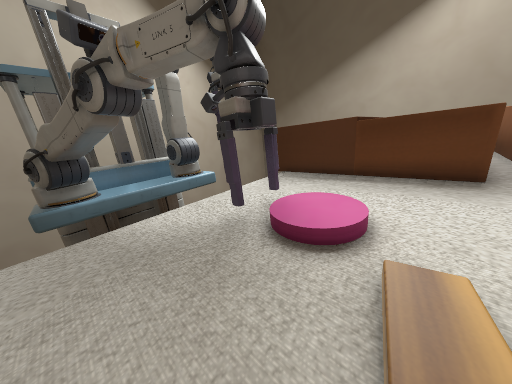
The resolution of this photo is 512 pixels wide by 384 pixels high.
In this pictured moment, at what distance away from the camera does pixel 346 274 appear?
0.15 metres

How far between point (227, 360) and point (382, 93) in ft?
7.91

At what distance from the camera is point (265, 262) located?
0.18 meters

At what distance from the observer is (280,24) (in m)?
2.31

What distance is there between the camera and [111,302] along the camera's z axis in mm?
148

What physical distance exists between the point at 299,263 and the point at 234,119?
192mm

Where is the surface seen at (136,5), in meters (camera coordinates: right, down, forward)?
(-1.051, -1.640, 1.597)

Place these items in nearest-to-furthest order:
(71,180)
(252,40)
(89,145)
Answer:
(252,40) < (89,145) < (71,180)

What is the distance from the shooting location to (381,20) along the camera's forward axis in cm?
168.8

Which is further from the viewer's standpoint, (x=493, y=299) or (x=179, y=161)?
(x=179, y=161)

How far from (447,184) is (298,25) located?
2.71 meters

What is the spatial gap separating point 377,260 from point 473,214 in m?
0.17

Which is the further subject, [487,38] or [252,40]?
[487,38]

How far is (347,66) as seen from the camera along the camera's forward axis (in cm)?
195.9

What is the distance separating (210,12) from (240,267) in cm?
29.9

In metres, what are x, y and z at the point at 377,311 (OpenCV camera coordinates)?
(0.080, 0.078, 0.119)

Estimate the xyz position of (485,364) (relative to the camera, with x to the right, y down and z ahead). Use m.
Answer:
(0.094, 0.071, 0.075)

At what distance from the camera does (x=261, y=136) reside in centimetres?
298.6

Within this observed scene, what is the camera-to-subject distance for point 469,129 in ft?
1.03

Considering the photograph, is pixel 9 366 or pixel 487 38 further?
pixel 487 38

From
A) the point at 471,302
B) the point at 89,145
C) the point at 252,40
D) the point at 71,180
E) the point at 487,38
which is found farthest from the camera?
the point at 487,38

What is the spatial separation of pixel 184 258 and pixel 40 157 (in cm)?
54.9

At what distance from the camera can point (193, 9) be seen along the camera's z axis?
23.6 cm
